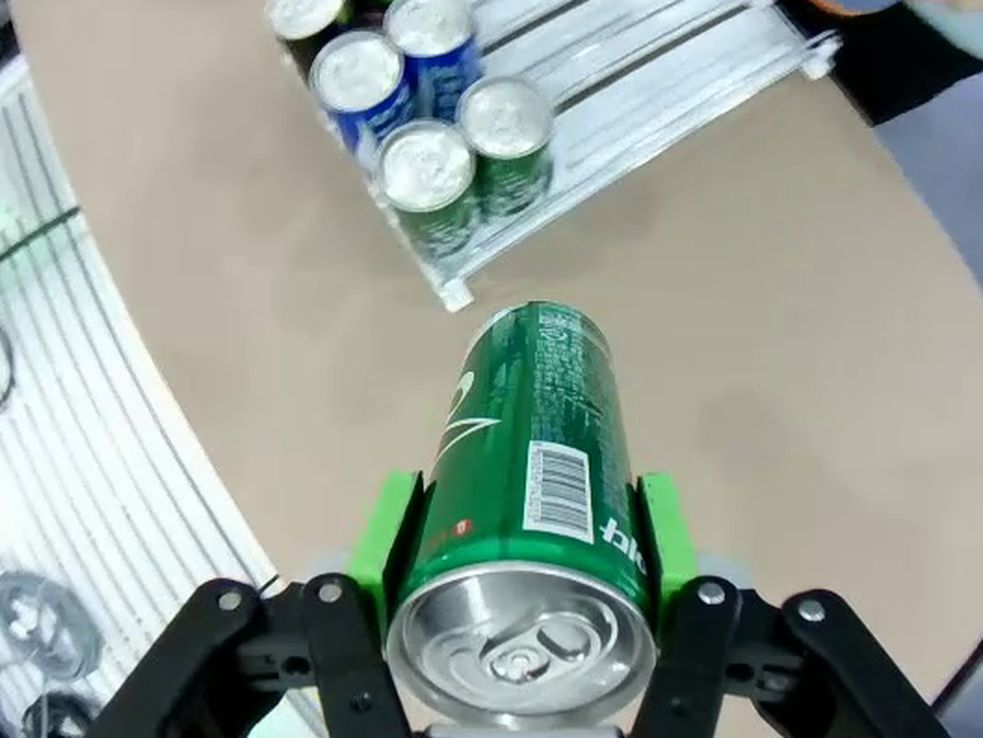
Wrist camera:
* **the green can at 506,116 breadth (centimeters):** 4.1
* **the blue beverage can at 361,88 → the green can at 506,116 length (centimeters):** 8.3
